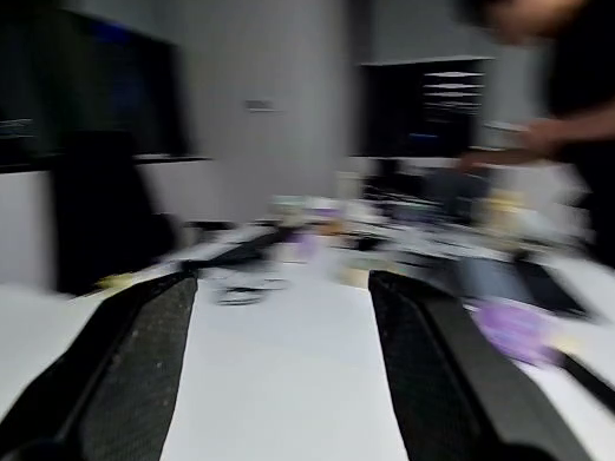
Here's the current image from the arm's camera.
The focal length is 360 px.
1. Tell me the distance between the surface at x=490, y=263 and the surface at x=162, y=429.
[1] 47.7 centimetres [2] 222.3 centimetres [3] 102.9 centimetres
3
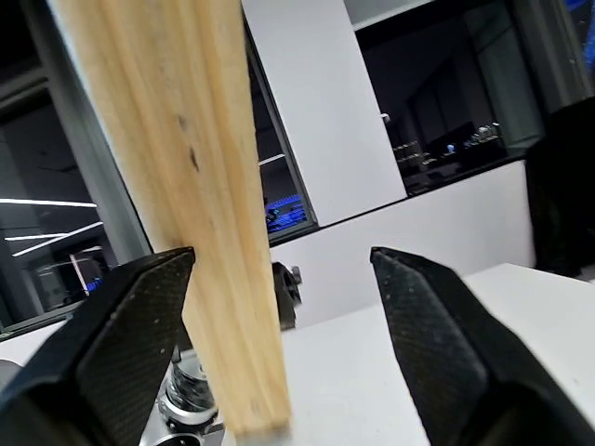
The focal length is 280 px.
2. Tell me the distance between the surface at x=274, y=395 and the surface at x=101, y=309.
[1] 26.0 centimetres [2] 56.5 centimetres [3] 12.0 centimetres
3
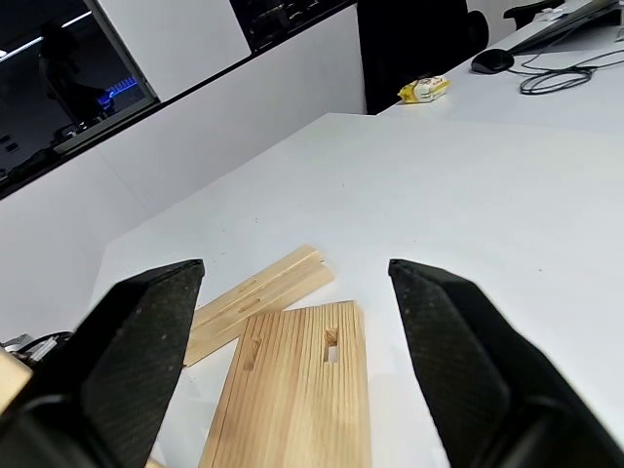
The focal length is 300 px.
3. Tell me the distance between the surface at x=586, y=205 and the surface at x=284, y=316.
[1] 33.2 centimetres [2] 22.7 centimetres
1
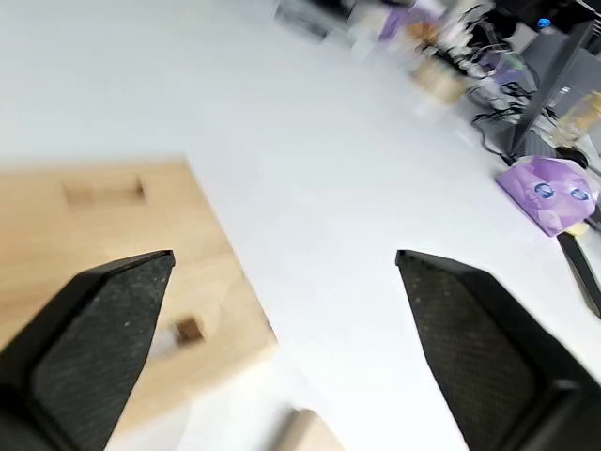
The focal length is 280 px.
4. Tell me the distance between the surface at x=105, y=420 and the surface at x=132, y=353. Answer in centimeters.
1.6 centimetres
